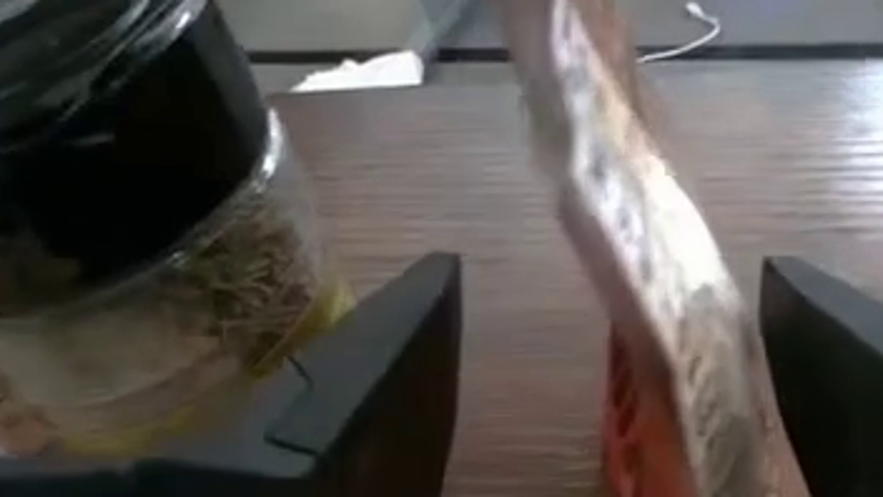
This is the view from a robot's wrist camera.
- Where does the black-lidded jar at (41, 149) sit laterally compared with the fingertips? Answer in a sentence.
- The TCP must translate sideways to align with the black-lidded jar at (41, 149), by 5.8 centimeters left.
